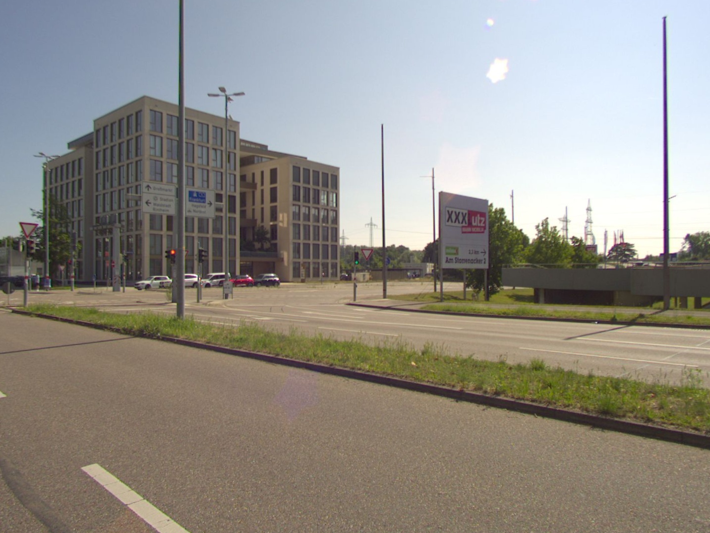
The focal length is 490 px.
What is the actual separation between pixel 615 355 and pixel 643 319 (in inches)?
356

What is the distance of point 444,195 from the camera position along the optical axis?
93.0 ft

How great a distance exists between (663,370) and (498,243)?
120 feet

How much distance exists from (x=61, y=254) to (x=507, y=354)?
207 feet

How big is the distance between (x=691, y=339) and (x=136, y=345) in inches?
511

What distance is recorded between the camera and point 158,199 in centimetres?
2724

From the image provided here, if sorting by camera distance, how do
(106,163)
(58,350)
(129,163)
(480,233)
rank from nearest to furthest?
(58,350) → (480,233) → (129,163) → (106,163)

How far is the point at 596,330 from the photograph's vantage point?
15185 millimetres

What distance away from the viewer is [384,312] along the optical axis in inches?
941

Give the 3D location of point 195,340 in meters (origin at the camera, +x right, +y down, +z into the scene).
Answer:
(-3.20, 1.45, 9.70)

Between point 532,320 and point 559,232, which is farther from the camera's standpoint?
point 559,232

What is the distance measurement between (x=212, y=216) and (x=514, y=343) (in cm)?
2275

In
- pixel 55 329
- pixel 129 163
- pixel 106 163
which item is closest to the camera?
pixel 55 329

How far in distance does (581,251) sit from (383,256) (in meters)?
38.5

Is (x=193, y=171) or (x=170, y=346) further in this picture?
(x=193, y=171)

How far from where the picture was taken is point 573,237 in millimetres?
63762

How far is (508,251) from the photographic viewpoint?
43322 millimetres

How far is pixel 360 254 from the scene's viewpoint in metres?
31.2

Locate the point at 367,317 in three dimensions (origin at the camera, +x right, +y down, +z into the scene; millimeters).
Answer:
(473, 2044, 20571)

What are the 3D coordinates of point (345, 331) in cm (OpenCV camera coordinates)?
(-28, 178, 1401)

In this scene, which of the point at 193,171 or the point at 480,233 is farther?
the point at 193,171

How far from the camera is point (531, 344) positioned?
11.2m

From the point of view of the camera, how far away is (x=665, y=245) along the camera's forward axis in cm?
2057
